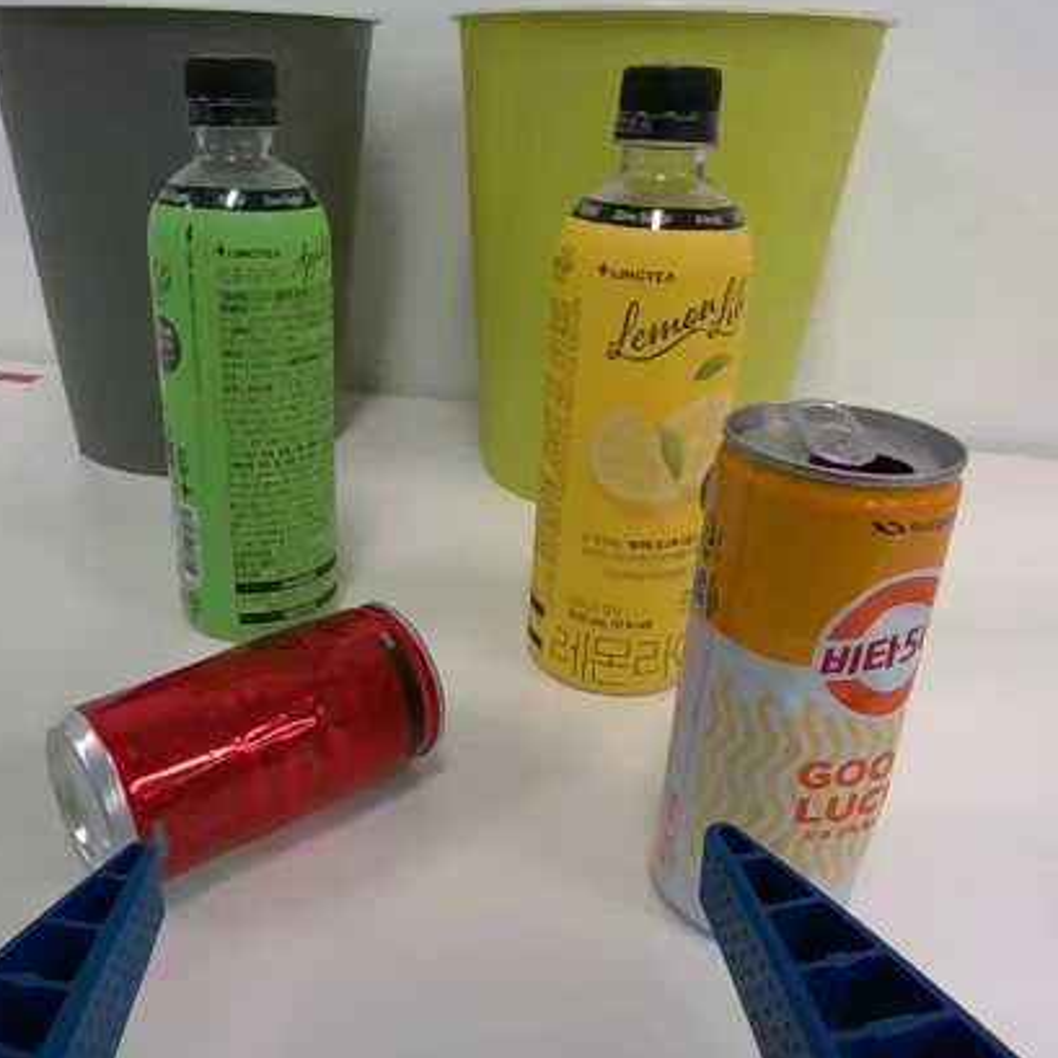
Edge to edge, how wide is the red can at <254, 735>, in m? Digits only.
0.052

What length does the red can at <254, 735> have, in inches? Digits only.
4.3

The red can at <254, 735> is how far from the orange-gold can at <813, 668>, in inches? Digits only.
5.6

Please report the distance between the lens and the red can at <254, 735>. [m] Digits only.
0.271

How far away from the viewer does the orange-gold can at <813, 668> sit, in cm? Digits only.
22.1

